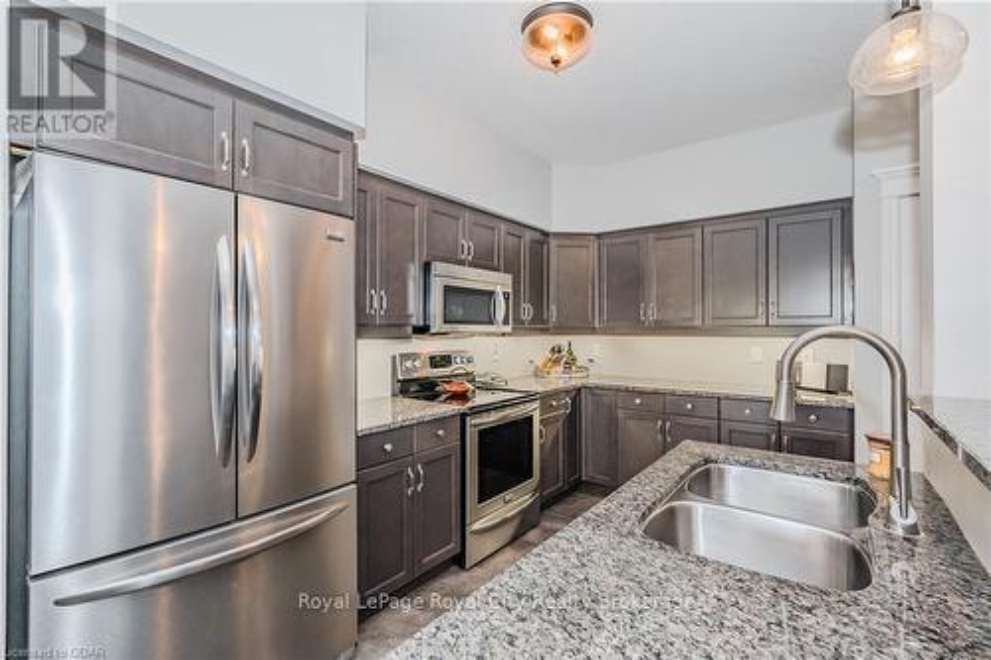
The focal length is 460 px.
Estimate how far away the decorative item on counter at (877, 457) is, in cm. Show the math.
Opposite edges: (877, 435), (880, 480)
True size ≈ 13.4 cm
Apparent size = √((880 - 877)² + (480 - 435)²) = 45 px
Depth = focal length × true size / apparent size = 460 × 13.4 / 45 = 137.0 cm
